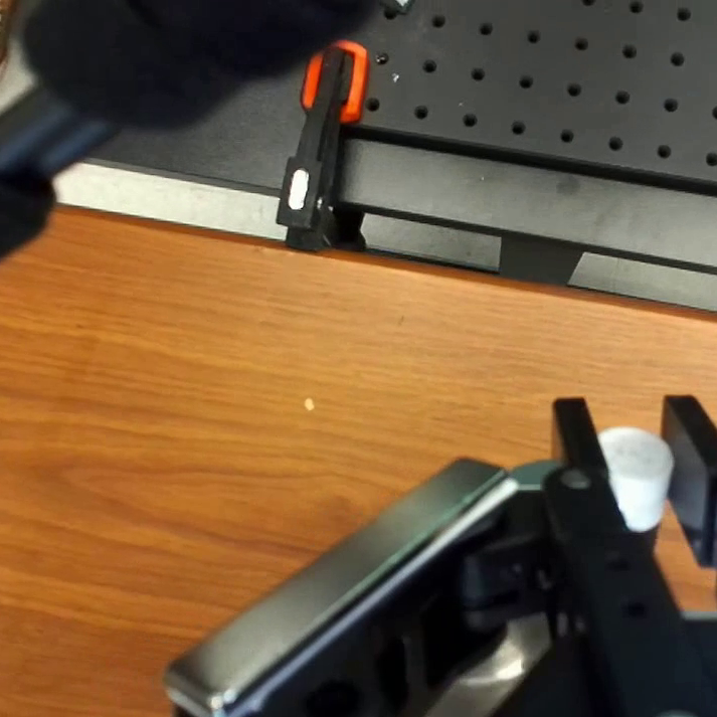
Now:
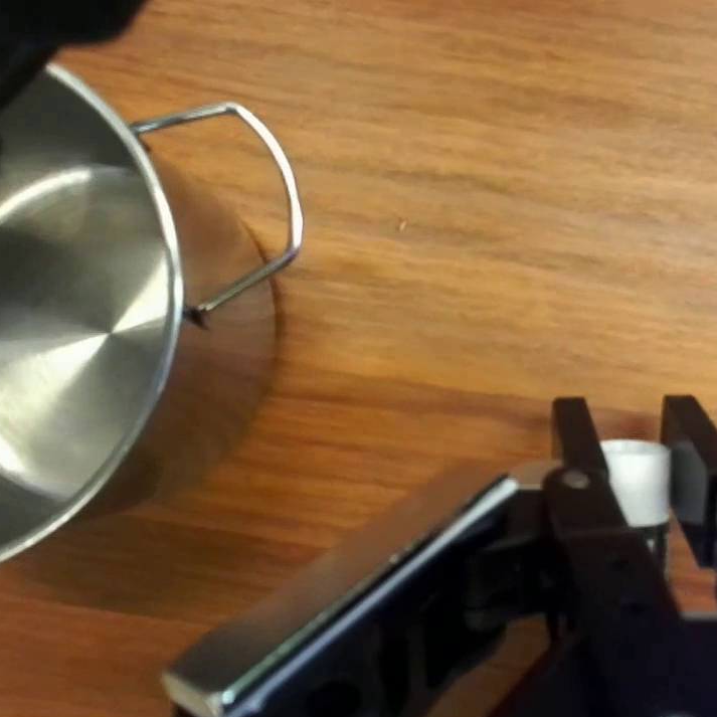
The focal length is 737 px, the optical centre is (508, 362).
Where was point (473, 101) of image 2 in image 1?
hidden
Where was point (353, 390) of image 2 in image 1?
hidden
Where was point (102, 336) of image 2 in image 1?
hidden
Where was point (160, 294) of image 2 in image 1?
hidden
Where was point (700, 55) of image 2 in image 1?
out of view
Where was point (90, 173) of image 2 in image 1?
hidden
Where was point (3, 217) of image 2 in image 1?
hidden
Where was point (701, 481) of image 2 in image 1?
on the gripper
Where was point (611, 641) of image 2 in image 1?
on the gripper
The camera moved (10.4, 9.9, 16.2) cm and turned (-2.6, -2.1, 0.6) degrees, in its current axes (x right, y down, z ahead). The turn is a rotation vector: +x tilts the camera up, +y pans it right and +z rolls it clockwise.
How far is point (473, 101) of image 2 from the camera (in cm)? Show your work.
Match in image 1: hidden, so can't triangulate
Estimated depth ≈ 19.7 cm
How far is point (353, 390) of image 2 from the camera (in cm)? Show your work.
Match in image 1: hidden, so can't triangulate
Estimated depth ≈ 19.6 cm
